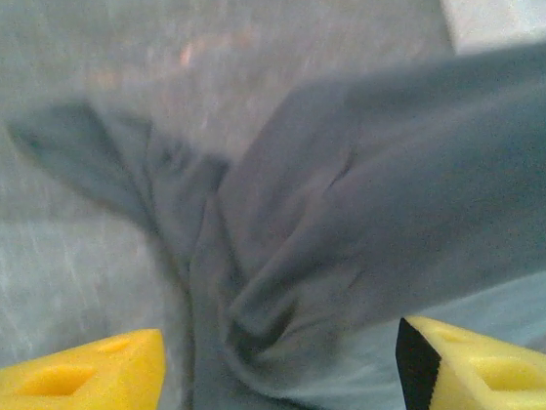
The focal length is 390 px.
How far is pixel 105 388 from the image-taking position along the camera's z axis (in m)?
0.066

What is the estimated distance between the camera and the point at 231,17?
1.217 feet

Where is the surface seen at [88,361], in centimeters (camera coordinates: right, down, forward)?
(-3.5, 3.0, 7.3)

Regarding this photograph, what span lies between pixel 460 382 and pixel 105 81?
1.027 feet

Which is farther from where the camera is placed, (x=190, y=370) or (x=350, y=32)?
(x=350, y=32)

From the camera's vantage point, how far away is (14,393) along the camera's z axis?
0.064 meters

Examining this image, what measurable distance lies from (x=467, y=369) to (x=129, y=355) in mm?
63

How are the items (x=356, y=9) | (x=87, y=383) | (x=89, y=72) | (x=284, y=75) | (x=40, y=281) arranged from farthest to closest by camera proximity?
(x=356, y=9), (x=284, y=75), (x=89, y=72), (x=40, y=281), (x=87, y=383)

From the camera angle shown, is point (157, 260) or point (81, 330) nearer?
point (81, 330)

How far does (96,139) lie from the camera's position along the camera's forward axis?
28.3cm

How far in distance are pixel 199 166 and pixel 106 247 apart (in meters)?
0.088

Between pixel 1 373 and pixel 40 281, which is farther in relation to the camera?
pixel 40 281

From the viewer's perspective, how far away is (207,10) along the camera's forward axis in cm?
36.2

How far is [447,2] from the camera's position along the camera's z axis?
529 millimetres

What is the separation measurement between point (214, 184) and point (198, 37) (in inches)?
5.97

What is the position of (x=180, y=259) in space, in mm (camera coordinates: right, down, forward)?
(-65, 38, 269)

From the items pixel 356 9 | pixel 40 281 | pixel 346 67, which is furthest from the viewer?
pixel 356 9

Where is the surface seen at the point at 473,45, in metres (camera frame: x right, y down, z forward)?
(0.260, -0.207, 0.488)

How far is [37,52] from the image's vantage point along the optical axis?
28.3cm

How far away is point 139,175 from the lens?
0.940 feet

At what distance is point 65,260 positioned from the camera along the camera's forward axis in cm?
25.3

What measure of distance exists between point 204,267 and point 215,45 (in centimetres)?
21.4
